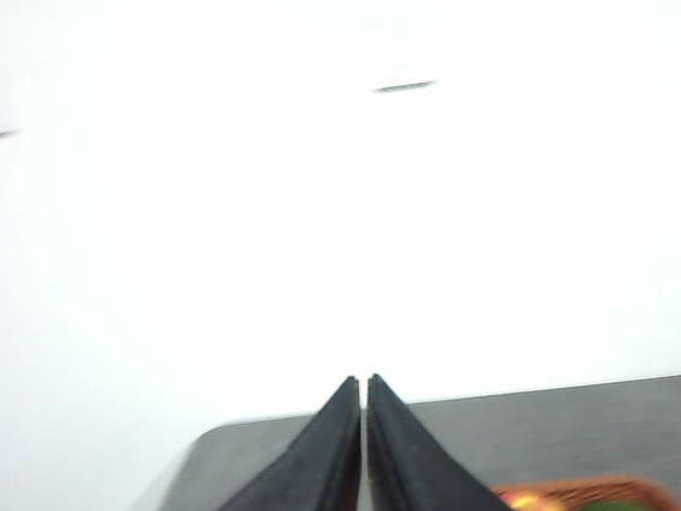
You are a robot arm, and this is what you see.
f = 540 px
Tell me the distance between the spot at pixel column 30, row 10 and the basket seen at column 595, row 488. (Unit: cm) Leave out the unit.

81.9

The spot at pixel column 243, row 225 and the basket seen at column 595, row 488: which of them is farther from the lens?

spot at pixel column 243, row 225

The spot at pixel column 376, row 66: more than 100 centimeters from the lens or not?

no

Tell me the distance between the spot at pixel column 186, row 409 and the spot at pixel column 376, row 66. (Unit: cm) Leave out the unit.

55.9

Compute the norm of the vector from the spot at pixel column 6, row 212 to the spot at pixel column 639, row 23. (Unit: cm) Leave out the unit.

85.3

